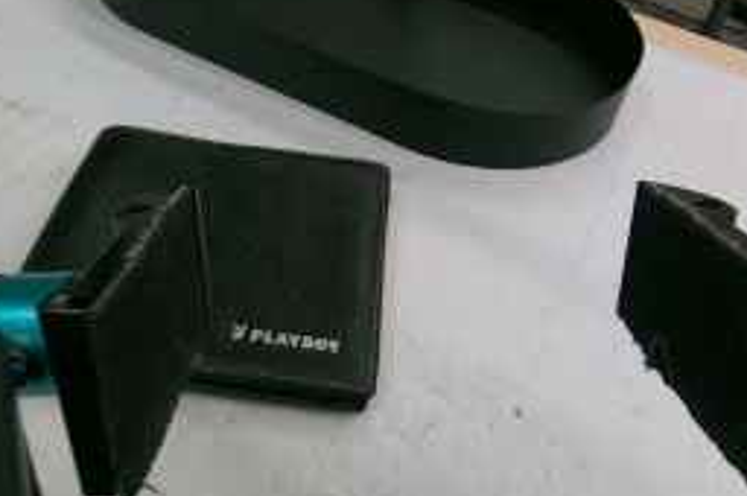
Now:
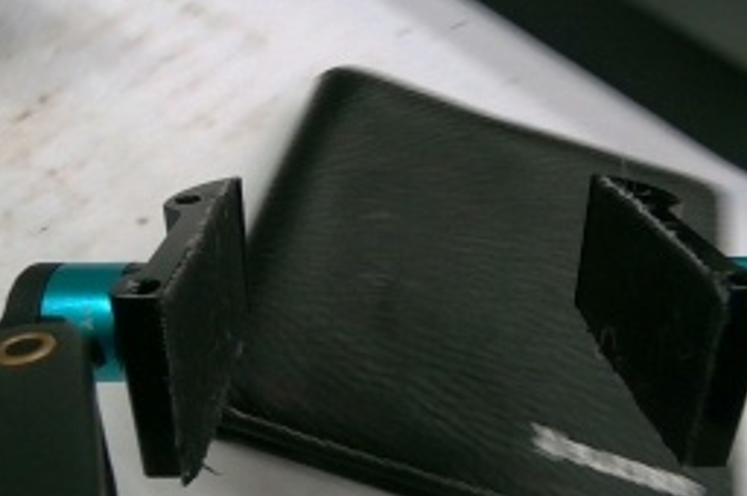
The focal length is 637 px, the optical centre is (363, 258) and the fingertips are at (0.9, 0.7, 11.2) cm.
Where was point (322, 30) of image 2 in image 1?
[112, 106]
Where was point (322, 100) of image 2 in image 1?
[97, 150]
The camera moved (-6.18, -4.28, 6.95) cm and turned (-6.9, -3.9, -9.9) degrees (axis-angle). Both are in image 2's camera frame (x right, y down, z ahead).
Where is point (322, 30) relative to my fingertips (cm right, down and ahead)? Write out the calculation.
Match in image 1: (112, 106)
Lens distortion: small
With the camera's turn undone = (112, 106) rotated by (6.9, 3.9, 9.9) degrees = (188, -12)
Shift in x = 188 - 322 = -134 px
Pixels from centre = 188 - 363 = -175 px
Depth = (focal length · move right - pixels from centre · move ahead) / shift = (637 · (-6.18) - (-175) · 6.95) / (-134) = (-3936.66 - (-1216.25)) / (-134) = -2720.41 / (-134) = 20.3 cm
Right of the camera = (x - centre x) · depth / focal length = (322 - 363) · 20.3 / 637 = -1.3 cm
Down from the camera = (y - centre y) · depth / focal length = (30 - 258) · 20.3 / 637 = -7.3 cm
Offset = (right, down, depth) - fingertips = (-1.3, -7.3, 20.3) - (0.9, 0.7, 11.2) = (-2.2, -8.0, 9.1) cm
Between the fingers? no
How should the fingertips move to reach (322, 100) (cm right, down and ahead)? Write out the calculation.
Match in image 1: (97, 150)
Lens distortion: small
With the camera's turn undone = (97, 150) rotated by (6.9, 3.9, 9.9) degrees = (168, 32)
Shift in x = 168 - 322 = -154 px
Pixels from centre = 168 - 363 = -195 px
Depth = (focal length · move right - pixels from centre · move ahead) / shift = (637 · (-6.18) - (-195) · 6.95) / (-154) = (-3936.66 - (-1355.25)) / (-154) = -2581.41 / (-154) = 16.8 cm
Right of the camera = (x - centre x) · depth / focal length = (322 - 363) · 16.8 / 637 = -1.1 cm
Down from the camera = (y - centre y) · depth / focal length = (100 - 258) · 16.8 / 637 = -4.2 cm
Offset = (right, down, depth) - fingertips = (-1.1, -4.2, 16.8) - (0.9, 0.7, 11.2) = (-2.0, -4.9, 5.6) cm
Between the fingers? no
